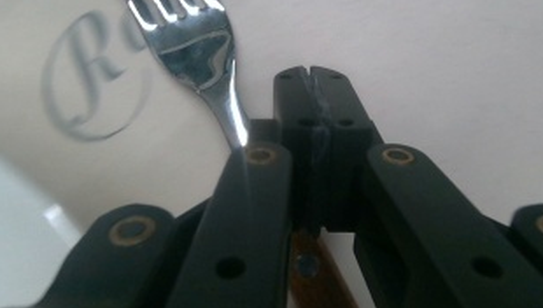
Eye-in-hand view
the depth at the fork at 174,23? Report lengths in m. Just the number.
0.111
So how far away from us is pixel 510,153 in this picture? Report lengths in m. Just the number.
0.111
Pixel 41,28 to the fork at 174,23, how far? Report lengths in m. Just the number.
0.038
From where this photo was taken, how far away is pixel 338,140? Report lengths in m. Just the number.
0.082
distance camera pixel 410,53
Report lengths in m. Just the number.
0.111
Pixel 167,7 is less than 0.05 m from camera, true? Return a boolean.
False
